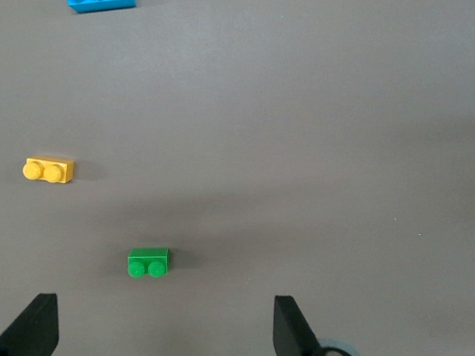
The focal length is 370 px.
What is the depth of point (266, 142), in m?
0.595
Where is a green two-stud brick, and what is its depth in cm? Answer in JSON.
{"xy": [143, 260], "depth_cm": 58.7}
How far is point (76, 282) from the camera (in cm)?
63.1
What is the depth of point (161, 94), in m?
0.583
